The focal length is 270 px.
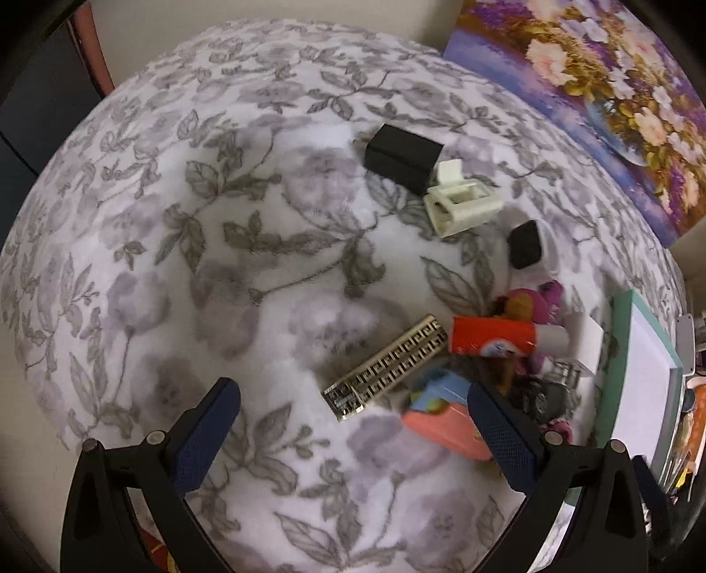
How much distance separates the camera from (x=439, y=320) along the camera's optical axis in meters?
0.171

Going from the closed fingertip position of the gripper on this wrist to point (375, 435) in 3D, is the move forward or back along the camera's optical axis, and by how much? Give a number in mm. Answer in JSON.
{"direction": "forward", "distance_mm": 19}

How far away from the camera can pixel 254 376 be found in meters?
0.150

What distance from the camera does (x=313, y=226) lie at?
177 mm

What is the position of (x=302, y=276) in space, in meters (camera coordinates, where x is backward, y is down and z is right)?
(-0.168, -0.017, -0.031)

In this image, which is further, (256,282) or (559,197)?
(559,197)

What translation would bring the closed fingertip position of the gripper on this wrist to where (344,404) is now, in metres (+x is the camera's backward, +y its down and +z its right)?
(-0.009, 0.020, -0.004)

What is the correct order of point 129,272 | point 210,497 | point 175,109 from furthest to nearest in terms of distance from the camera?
point 175,109, point 129,272, point 210,497

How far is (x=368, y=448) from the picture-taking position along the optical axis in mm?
147

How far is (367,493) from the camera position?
0.455 feet

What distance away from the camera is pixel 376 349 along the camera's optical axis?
0.532ft

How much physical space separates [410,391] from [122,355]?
8.01 inches

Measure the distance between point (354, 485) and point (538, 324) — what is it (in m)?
0.154

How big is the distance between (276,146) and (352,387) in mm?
193

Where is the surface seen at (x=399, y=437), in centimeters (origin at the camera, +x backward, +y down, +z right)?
(-15.0, 8.3, 3.0)

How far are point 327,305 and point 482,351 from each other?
0.096m

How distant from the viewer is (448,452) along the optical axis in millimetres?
150

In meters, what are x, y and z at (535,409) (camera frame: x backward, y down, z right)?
(-0.122, 0.062, 0.107)

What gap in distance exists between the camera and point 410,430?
0.152 m

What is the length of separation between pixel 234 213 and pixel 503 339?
7.57 inches

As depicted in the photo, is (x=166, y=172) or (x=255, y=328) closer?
(x=255, y=328)

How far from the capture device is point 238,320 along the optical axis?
0.516 feet

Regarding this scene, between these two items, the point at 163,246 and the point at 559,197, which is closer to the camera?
the point at 163,246

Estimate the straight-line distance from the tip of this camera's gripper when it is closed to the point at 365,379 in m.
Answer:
0.017

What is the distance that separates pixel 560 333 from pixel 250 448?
0.648ft

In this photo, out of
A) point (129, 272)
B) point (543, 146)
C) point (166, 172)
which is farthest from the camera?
point (543, 146)

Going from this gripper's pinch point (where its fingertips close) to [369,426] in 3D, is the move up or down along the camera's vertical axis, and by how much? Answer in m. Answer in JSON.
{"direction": "down", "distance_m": 0.040}
